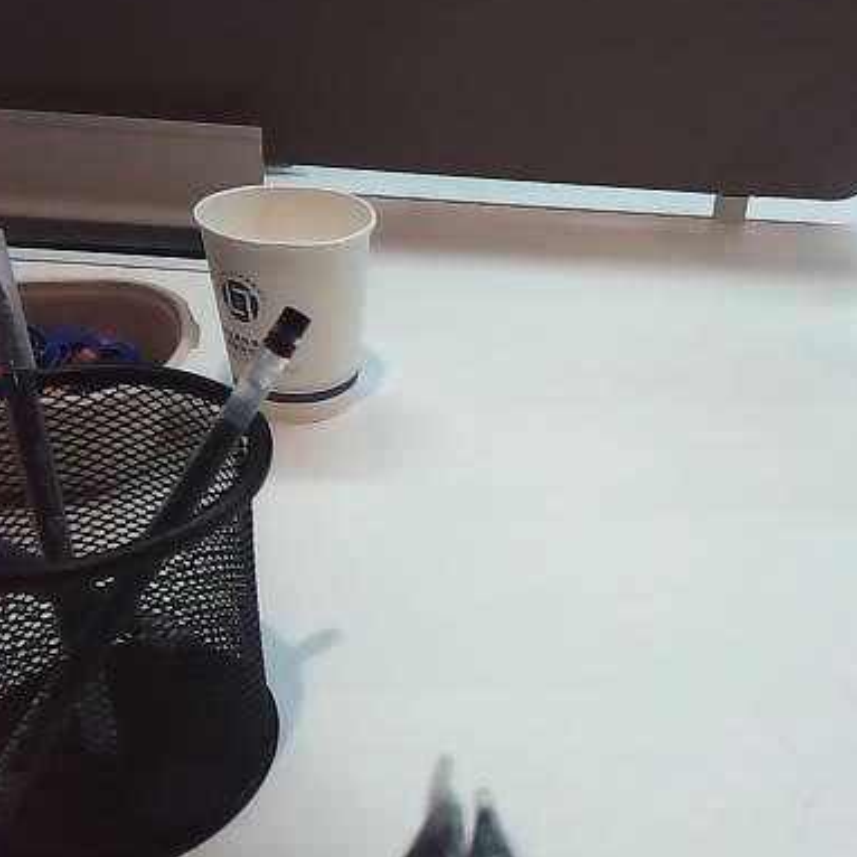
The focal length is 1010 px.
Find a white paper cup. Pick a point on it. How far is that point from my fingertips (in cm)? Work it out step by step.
Where the fingertips would meet: pixel (463, 825), depth ≈ 9.6 cm
White paper cup: pixel (309, 253), depth ≈ 39.6 cm
Forward = object depth - fingertip depth = 39.6 - 9.6 = 30.0 cm
Right of the fingertips ≈ -8.8 cm
Down from the fingertips ≈ -10.5 cm
Distance = sqrt(forward^2 + right^2 + down^2) = sqrt(30.0^2 + (-8.8)^2 + (-10.5)^2) = 33.0 cm
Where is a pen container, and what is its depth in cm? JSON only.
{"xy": [115, 799], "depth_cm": 24.5}
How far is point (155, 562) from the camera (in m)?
0.210
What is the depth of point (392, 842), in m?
0.265
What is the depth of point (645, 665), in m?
0.328
